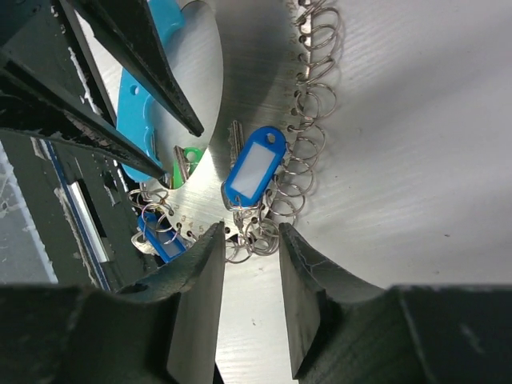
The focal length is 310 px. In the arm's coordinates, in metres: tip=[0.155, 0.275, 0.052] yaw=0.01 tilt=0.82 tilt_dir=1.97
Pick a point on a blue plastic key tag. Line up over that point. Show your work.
Blue plastic key tag: at (260, 158)
Where the gripper would land: (279, 210)
Error right in the picture ≈ -0.009 m
Error up in the picture ≈ 0.032 m
Picture right, in the arm's axes = (cos(yaw), sin(yaw)) = (cos(0.01), sin(0.01)) = (1.000, 0.010)
Picture up, in the arm's axes = (-sin(yaw), cos(yaw)) = (-0.010, 1.000)
Move = error right × picture right + error up × picture up = -0.009 × (1.000, 0.010) + 0.032 × (-0.010, 1.000) = (-0.009, 0.032) m
Goal = tip + move = (0.155, 0.275) + (-0.009, 0.032) = (0.146, 0.307) m
Distance to move = √((-0.009)² + 0.032²) = 0.033 m
Lined up to begin with (within 0.02 m)? 0.033 ≥ 0.02, so no
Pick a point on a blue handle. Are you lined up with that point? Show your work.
Blue handle: at (136, 100)
Where the gripper would land: (279, 210)
Error right in the picture ≈ -0.092 m
Error up in the picture ≈ 0.069 m
Picture right, in the arm's axes = (cos(yaw), sin(yaw)) = (cos(0.01), sin(0.01)) = (1.000, 0.010)
Picture up, in the arm's axes = (-sin(yaw), cos(yaw)) = (-0.010, 1.000)
Move = error right × picture right + error up × picture up = -0.092 × (1.000, 0.010) + 0.069 × (-0.010, 1.000) = (-0.093, 0.068) m
Goal = tip + move = (0.155, 0.275) + (-0.093, 0.068) = (0.062, 0.343) m
Distance to move = √((-0.093)² + 0.068²) = 0.115 m
Lined up (within 0.02 m)? 0.115 ≥ 0.02, so no
